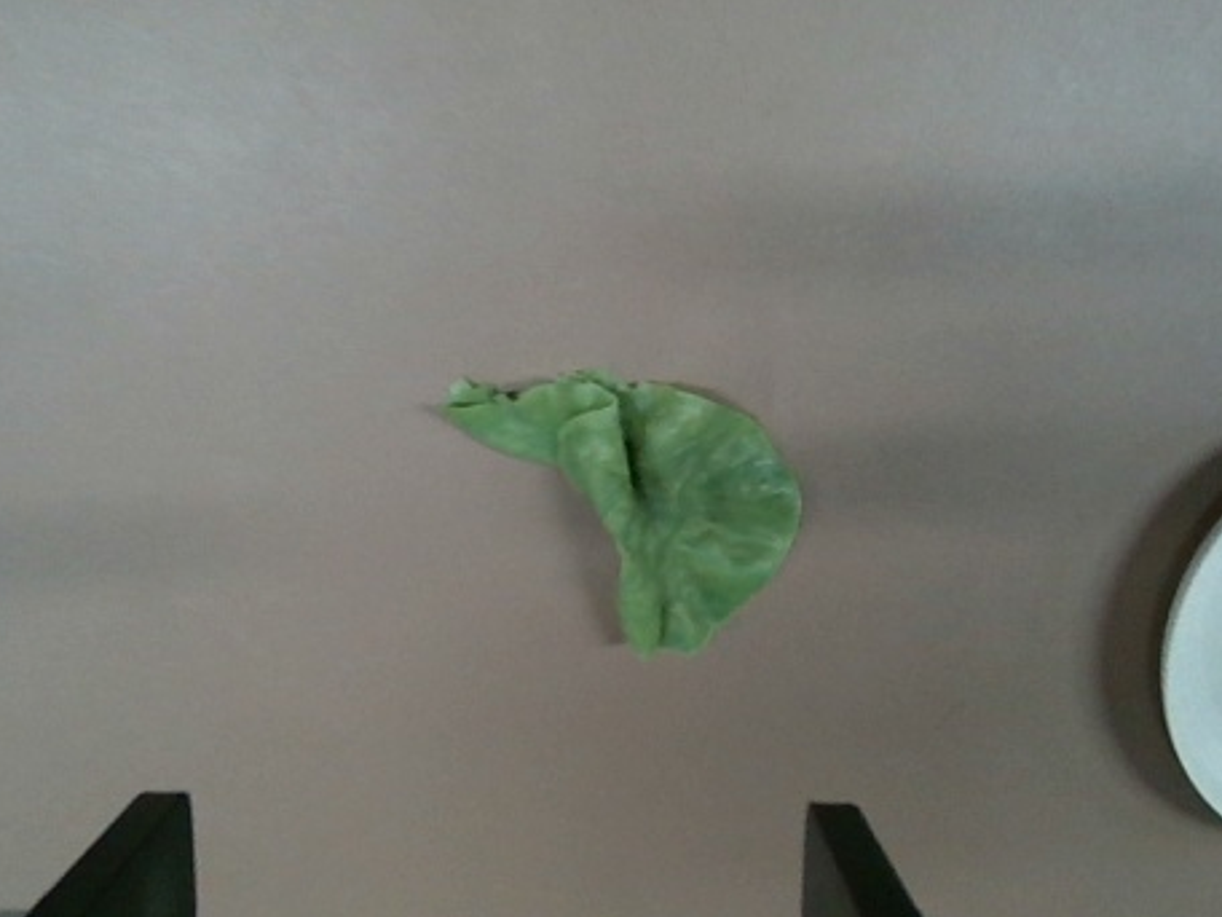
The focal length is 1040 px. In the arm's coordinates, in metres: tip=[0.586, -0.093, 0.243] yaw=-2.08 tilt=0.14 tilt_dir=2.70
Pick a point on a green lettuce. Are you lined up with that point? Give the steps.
Green lettuce: pixel (692, 489)
Going straight down, the gripper lands at: (532, 472)
Offset right in the picture ≈ 0.063 m
Offset up in the picture ≈ -0.006 m
Picture right, in the arm's axes = (cos(yaw), sin(yaw)) = (cos(-2.08), sin(-2.08)) = (-0.487, -0.873)
Picture up, in the arm's axes = (-sin(yaw), cos(yaw)) = (0.873, -0.487)
Move = offset right × picture right + offset up × picture up = 0.063 × (-0.487, -0.873) + (-0.006) × (0.873, -0.487) = (-0.036, -0.052) m
Goal = tip + move = (0.586, -0.093) + (-0.036, -0.052) = (0.550, -0.145) m
Distance to move = √((-0.036)² + (-0.052)²) = 0.063 m
Lined up (within 0.02 m)? 0.063 ≥ 0.02, so no
